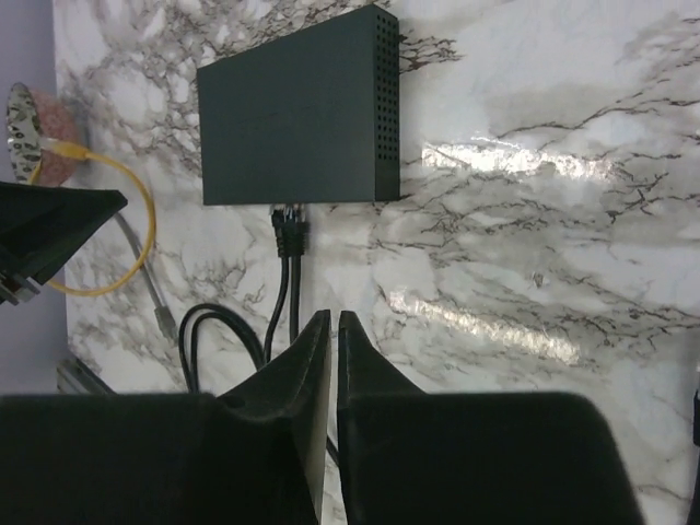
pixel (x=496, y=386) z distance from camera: 22 centimeters
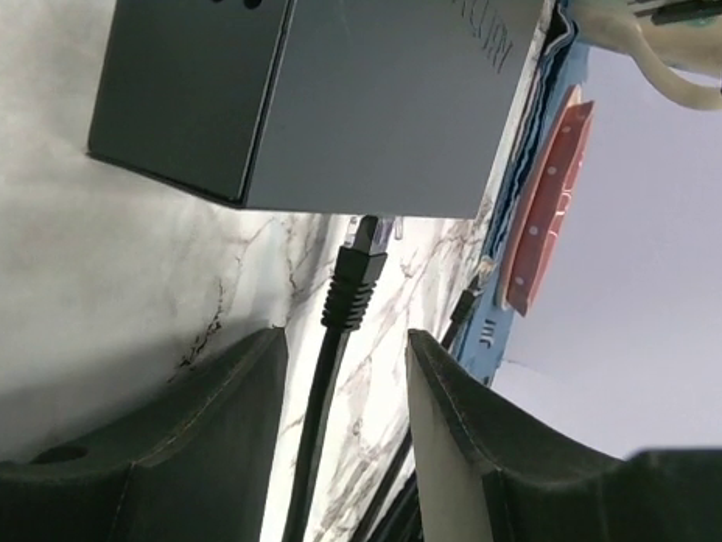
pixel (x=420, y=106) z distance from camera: 12 centimeters
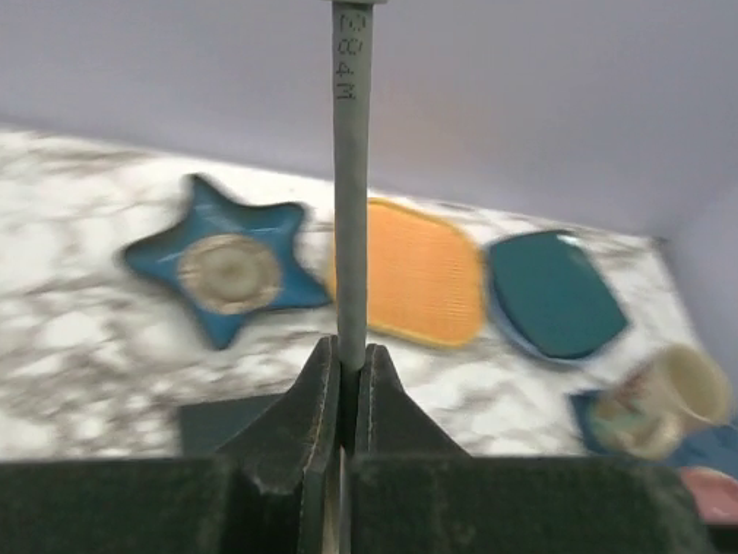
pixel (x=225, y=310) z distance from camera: 59 centimeters
